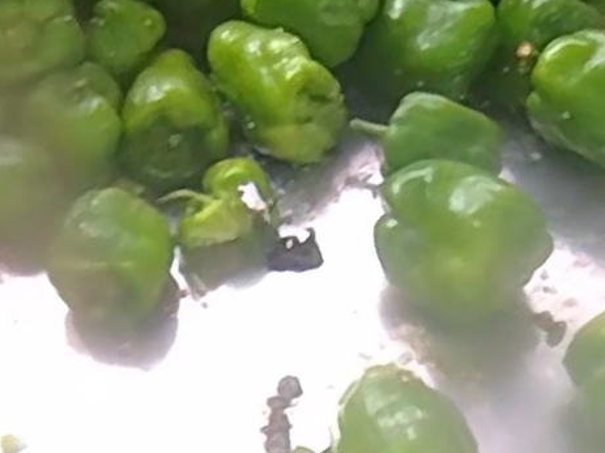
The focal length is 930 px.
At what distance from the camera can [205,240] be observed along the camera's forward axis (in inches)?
25.36

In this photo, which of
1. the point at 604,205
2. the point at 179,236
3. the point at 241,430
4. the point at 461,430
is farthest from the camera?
the point at 604,205

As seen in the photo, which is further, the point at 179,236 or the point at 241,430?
the point at 179,236

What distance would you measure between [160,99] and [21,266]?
5.97 inches

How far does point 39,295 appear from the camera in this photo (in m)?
0.62

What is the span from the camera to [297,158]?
2.321 ft

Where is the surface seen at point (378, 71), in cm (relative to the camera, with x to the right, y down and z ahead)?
(6.1, -12.6, 74.9)

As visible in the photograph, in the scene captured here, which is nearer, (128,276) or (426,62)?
(128,276)

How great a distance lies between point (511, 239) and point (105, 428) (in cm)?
27.1

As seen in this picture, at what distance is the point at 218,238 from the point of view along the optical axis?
0.65 metres

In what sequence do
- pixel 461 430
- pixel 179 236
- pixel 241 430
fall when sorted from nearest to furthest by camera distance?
1. pixel 461 430
2. pixel 241 430
3. pixel 179 236

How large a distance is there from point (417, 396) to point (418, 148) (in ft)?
0.69

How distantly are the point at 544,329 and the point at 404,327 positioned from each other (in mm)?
89

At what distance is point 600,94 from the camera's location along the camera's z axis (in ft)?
2.20

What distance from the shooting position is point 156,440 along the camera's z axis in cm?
55.9

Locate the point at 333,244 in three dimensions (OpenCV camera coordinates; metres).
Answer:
(0.022, 0.013, 0.665)

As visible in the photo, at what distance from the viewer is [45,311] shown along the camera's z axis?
2.030 ft

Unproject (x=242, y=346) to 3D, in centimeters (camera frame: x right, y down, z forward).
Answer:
(-4.0, 7.8, 61.1)

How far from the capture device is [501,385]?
1.922 feet

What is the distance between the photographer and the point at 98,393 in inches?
22.83

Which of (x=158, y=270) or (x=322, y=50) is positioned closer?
(x=158, y=270)

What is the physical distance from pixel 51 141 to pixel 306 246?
0.20 meters

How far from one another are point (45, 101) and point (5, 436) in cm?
24.3
